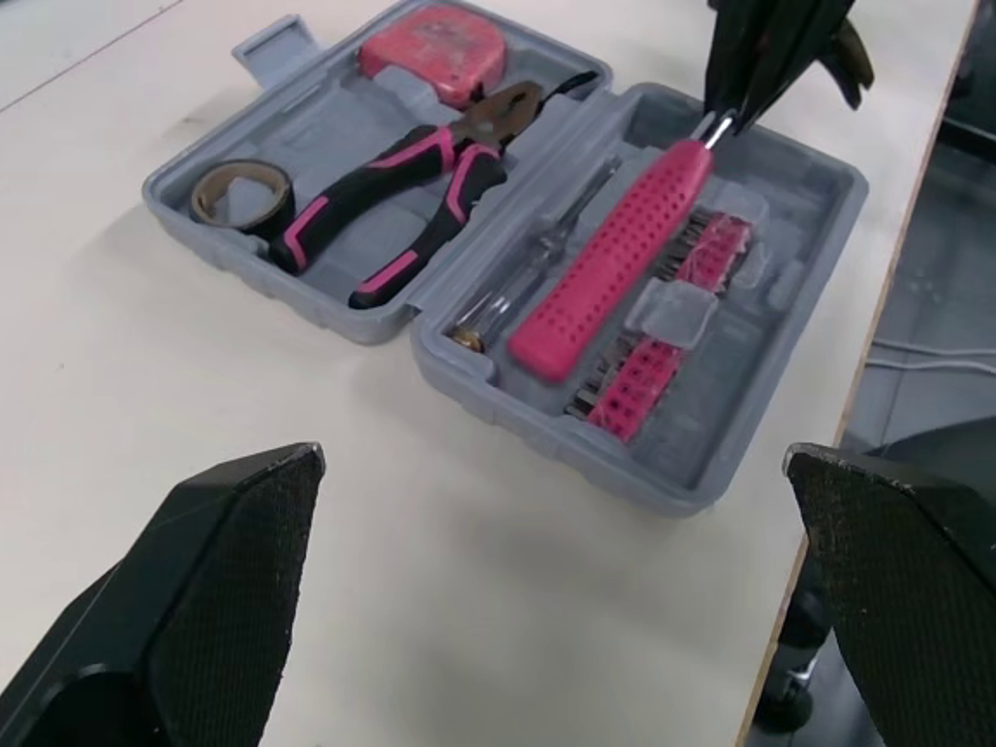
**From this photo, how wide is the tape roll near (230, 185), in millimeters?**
Probably around 41 millimeters.

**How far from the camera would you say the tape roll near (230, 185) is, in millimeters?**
Estimated at 284 millimeters.

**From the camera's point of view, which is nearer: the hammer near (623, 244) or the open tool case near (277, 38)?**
It looks like the hammer is nearer.

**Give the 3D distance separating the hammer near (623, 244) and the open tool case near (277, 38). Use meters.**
It's about 0.187 meters.

